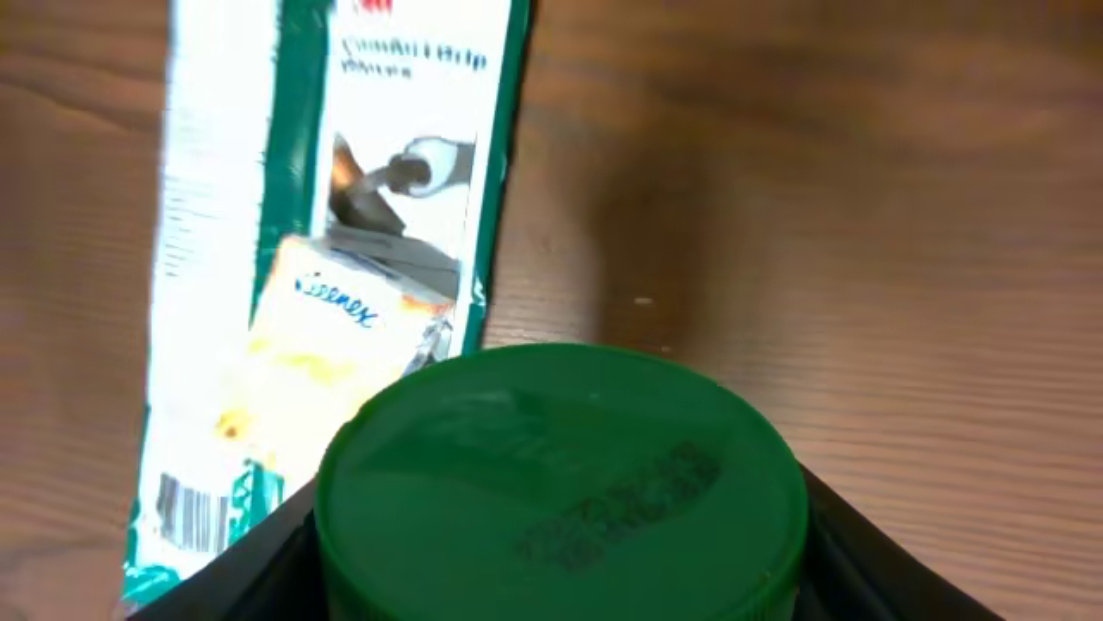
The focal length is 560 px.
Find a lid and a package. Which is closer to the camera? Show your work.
Lid: pixel (557, 483), depth ≈ 7.0 cm
Package: pixel (342, 102), depth ≈ 19.0 cm
Comparison: 7.0 < 19.0
Closer: lid
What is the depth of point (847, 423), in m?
0.181
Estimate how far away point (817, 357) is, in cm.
18.1
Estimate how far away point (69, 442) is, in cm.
24.9
